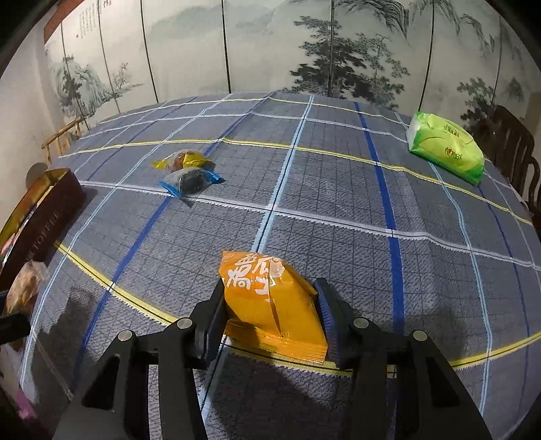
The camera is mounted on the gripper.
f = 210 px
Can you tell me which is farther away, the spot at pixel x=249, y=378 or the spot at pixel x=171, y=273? spot at pixel x=171, y=273
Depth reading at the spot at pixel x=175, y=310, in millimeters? 117
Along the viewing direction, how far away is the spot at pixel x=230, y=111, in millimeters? 344
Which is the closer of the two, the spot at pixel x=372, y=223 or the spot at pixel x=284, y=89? spot at pixel x=372, y=223
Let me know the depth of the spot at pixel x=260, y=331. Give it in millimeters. 91
